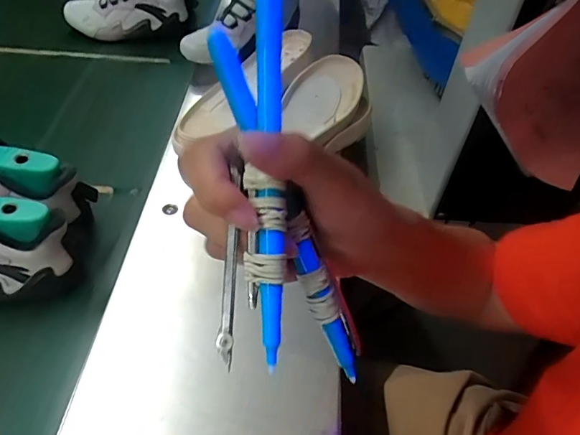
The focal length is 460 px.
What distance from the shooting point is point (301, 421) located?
15.38 inches

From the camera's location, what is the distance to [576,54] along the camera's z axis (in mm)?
390

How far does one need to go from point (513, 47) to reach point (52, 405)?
1.697 feet

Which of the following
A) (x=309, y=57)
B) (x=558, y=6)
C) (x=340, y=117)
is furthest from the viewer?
(x=309, y=57)

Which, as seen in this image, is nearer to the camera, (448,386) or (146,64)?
(448,386)

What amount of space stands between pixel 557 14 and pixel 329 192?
12.09 inches

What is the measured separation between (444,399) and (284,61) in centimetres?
47.6

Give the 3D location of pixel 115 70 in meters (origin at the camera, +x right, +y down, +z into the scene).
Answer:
(-0.308, -0.258, 0.803)

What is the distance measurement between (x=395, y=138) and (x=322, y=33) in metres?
0.553

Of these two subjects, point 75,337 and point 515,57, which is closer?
point 515,57

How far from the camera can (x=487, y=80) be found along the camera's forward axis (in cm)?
39.3

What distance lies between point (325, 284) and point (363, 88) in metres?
0.440

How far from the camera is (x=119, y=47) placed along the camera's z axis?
79.6 centimetres

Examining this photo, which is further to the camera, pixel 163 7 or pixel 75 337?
pixel 163 7

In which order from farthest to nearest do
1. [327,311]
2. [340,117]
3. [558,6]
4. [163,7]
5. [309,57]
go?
[163,7], [309,57], [340,117], [558,6], [327,311]

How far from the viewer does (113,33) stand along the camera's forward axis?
2.521 feet

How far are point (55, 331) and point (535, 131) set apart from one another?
0.516 meters

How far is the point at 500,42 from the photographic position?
396 mm

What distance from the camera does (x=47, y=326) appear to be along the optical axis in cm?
47.5

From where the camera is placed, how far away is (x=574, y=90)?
41.6 cm

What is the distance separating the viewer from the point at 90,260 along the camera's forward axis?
524mm

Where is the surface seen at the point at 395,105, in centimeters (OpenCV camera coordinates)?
(19.0, -20.3, 82.3)

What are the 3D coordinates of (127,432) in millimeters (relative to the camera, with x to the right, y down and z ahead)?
(-135, 178, 378)
